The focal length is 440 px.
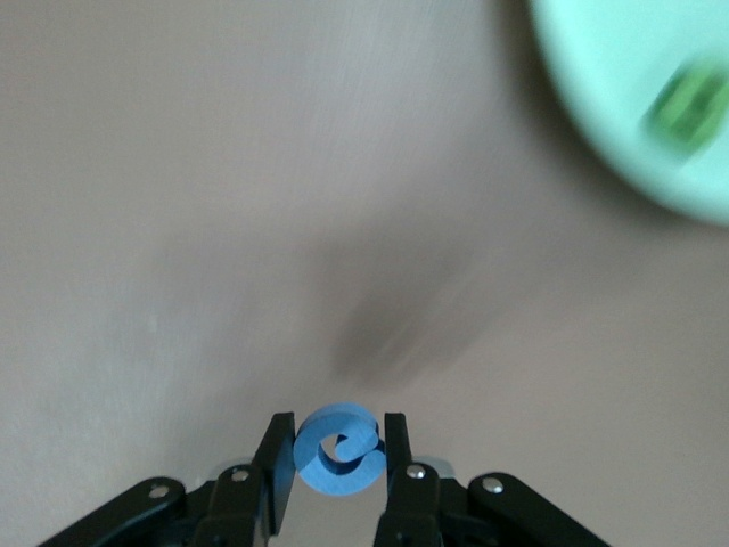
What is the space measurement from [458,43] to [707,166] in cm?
10.8

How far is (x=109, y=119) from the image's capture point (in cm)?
16.6

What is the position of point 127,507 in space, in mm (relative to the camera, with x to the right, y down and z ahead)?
(-56, 54, 101)

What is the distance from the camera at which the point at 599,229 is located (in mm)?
183

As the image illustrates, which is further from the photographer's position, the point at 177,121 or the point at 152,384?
the point at 152,384

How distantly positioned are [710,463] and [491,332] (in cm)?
13.1

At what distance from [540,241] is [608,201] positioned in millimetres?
32

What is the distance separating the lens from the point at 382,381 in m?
0.194

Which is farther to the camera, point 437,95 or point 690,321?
point 690,321

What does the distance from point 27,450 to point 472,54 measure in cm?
25.0

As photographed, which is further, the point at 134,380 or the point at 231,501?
the point at 134,380

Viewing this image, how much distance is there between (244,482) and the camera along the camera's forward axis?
0.368 ft

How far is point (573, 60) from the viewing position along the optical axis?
145 millimetres

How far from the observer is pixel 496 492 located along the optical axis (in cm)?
10.4

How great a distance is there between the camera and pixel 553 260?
0.185 meters

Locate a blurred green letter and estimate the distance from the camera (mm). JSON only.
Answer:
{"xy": [687, 105], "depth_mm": 165}

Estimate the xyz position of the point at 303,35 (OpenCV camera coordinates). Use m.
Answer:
(-0.024, -0.089, 0.163)

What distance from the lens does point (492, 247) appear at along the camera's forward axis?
0.183m
